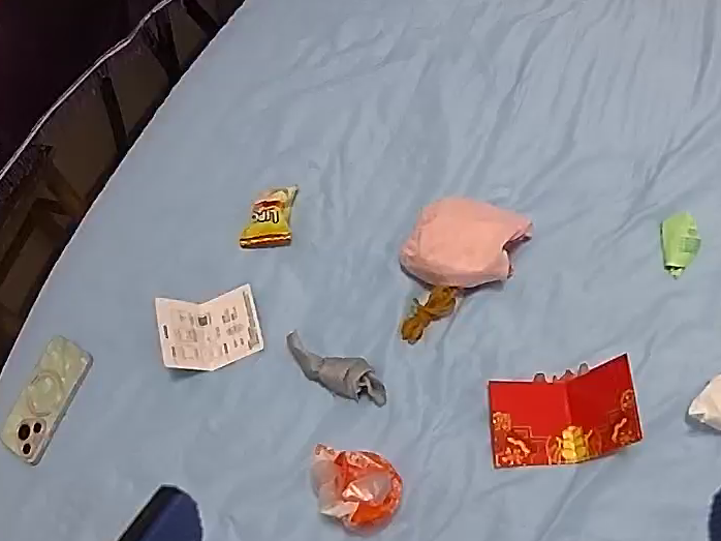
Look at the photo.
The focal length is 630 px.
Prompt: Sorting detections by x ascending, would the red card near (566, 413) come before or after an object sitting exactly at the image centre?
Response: after

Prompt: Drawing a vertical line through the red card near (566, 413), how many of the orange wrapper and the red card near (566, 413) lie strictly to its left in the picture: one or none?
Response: one

